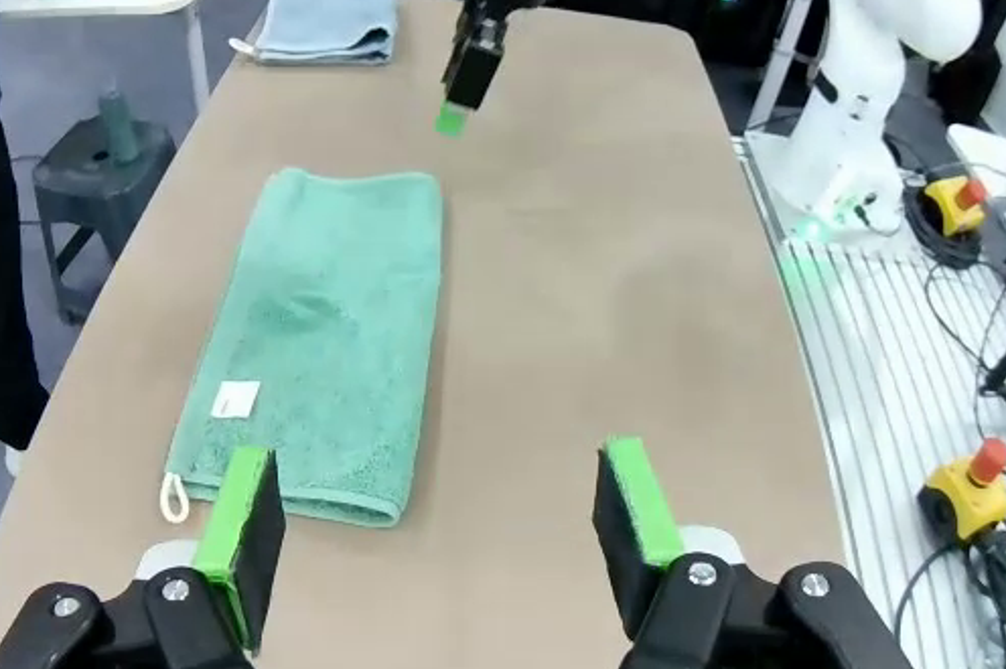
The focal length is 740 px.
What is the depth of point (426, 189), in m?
0.678
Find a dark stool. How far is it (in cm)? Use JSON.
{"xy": [90, 191], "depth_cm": 136.6}
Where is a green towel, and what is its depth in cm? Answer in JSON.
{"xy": [325, 321], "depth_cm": 57.5}
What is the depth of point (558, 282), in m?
0.622
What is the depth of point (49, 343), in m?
1.627
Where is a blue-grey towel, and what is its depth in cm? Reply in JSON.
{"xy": [315, 27], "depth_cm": 88.0}
